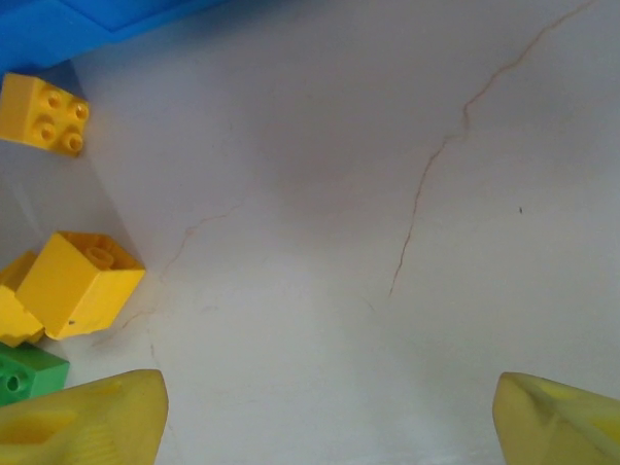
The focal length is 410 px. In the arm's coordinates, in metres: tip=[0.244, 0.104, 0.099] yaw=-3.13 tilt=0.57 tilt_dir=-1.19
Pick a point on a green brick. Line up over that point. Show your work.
Green brick: pixel (31, 372)
Where the gripper would land: (374, 334)
Gap right in the picture ≈ -0.167 m
Gap up in the picture ≈ -0.023 m
Picture right, in the arm's axes = (cos(yaw), sin(yaw)) = (cos(-3.13), sin(-3.13)) = (-1.000, -0.012)
Picture up, in the arm's axes = (-sin(yaw), cos(yaw)) = (0.012, -1.000)
Move = gap right × picture right + gap up × picture up = -0.167 × (-1.000, -0.012) + (-0.023) × (0.012, -1.000) = (0.167, 0.025) m
New position = tip + move = (0.244, 0.104) + (0.167, 0.025) = (0.411, 0.129) m
Distance to move = √(0.167² + 0.025²) = 0.169 m
Lined up already (within 0.02 m)? 0.169 ≥ 0.02, so no
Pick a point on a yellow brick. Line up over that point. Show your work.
Yellow brick: pixel (40, 115)
Where the gripper would land: (374, 334)
Gap right in the picture ≈ -0.158 m
Gap up in the picture ≈ 0.102 m
Picture right, in the arm's axes = (cos(yaw), sin(yaw)) = (cos(-3.13), sin(-3.13)) = (-1.000, -0.012)
Picture up, in the arm's axes = (-sin(yaw), cos(yaw)) = (0.012, -1.000)
Move = gap right × picture right + gap up × picture up = -0.158 × (-1.000, -0.012) + 0.102 × (0.012, -1.000) = (0.159, -0.100) m
New position = tip + move = (0.244, 0.104) + (0.159, -0.100) = (0.403, 0.004) m
Distance to move = √(0.159² + (-0.100)²) = 0.188 m
Lined up already (within 0.02 m)? 0.188 ≥ 0.02, so no
